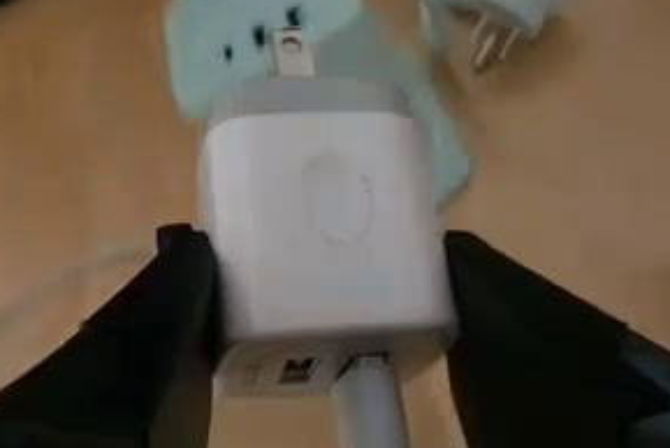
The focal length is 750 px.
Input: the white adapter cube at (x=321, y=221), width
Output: About 1.2 inches.
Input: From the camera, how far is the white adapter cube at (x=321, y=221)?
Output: Roughly 3.9 inches.
